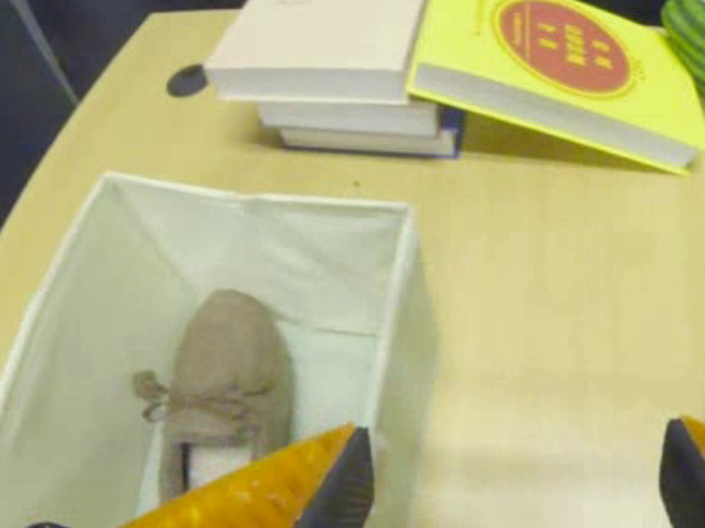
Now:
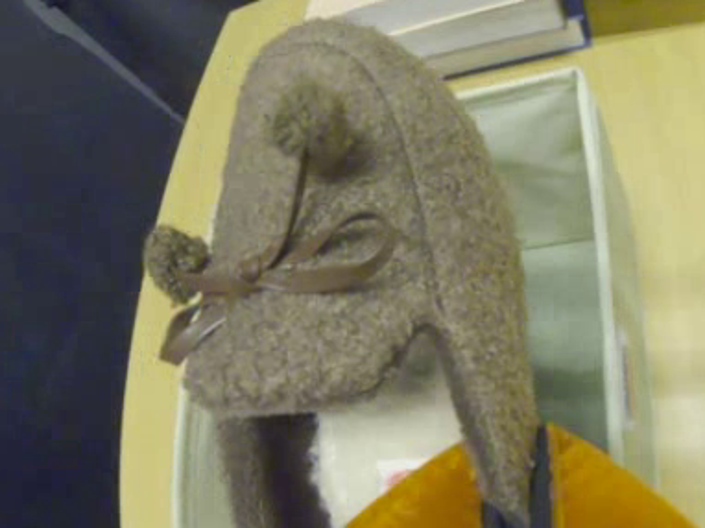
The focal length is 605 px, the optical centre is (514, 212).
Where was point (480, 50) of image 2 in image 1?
[356, 136]
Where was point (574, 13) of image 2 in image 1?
[451, 126]
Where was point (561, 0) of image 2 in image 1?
[441, 112]
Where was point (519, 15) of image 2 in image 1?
[399, 116]
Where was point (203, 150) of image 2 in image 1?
[87, 141]
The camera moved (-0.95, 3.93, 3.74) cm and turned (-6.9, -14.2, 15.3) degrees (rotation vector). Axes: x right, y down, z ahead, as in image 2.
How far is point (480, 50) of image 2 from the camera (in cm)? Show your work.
Same point in image 1: (356, 136)
Lens distortion: too large to triangulate
Depth by eye ~ 49.7 cm
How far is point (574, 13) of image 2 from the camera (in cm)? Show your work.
Same point in image 1: (451, 126)
Lens distortion: too large to triangulate
Depth by eye ~ 47.2 cm
